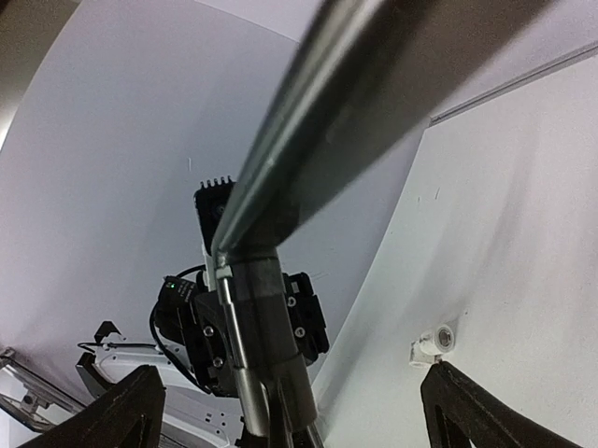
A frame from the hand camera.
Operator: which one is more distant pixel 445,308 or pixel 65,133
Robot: Pixel 65,133
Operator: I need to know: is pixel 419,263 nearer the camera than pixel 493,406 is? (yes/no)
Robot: No
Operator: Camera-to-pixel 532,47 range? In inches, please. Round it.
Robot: 14 inches
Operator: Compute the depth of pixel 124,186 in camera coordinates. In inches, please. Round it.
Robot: 25 inches
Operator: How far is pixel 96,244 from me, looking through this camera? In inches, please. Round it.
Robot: 25 inches
